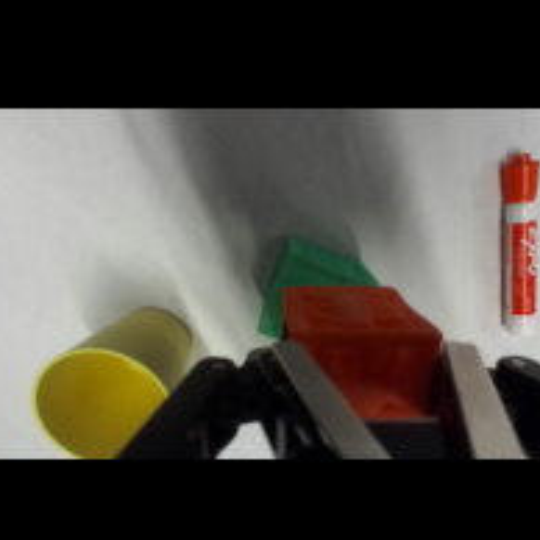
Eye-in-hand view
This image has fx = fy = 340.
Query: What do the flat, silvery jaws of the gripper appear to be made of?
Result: Apparently metal
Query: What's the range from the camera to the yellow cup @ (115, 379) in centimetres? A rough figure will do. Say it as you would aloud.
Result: twenty-five centimetres
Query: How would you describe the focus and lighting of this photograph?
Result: The image is somewhat blurry, with soft shadows falling across the pale surface.
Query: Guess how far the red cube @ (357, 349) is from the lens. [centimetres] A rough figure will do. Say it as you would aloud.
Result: eleven centimetres
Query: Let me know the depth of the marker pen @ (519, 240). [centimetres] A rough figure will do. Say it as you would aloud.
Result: twenty-two centimetres
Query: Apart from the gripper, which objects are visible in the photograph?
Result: A yellow cup, a red block, a green block and a red-and-white marker are visible.
